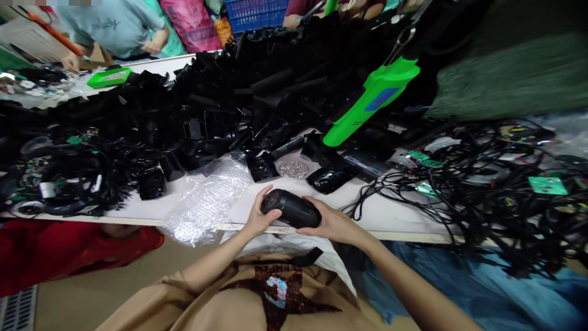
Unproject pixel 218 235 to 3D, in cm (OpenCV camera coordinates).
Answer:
(-19.4, 24.0, 35.3)

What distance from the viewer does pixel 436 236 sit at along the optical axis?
402mm

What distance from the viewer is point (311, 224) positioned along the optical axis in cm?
32.2

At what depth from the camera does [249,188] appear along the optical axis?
1.339 feet

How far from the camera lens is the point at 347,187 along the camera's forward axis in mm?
449

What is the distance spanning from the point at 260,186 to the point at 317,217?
0.588ft

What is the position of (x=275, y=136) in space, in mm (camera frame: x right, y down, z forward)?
(-57, -120, 462)

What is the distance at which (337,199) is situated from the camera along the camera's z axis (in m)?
0.421

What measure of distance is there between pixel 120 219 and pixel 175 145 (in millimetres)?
340

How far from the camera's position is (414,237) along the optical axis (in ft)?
1.299

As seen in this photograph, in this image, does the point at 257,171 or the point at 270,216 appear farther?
the point at 257,171

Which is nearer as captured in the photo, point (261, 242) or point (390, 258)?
point (390, 258)

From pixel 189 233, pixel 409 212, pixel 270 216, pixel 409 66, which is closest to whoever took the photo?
pixel 409 66

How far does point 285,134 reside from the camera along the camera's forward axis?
1.550ft

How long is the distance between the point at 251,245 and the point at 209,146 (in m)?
0.435

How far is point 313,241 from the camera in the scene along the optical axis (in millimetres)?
482

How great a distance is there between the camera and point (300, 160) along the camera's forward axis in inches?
17.76

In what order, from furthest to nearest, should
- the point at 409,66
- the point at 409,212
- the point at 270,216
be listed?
the point at 409,212 > the point at 270,216 > the point at 409,66

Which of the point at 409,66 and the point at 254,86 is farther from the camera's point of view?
the point at 254,86

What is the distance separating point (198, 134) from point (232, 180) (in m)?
0.213

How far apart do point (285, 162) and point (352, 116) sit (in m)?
0.246

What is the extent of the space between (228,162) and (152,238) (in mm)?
1072

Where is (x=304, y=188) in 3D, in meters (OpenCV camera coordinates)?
(0.023, 0.081, 0.429)
